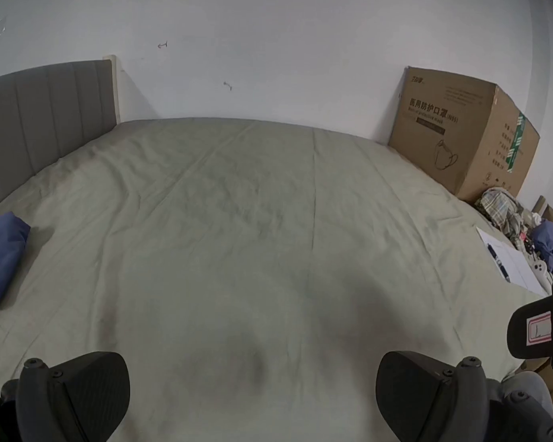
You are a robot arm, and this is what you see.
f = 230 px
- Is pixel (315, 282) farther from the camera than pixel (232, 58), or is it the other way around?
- pixel (232, 58)
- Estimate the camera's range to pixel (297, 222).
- ~366 millimetres
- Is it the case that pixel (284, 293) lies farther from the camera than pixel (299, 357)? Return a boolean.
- true
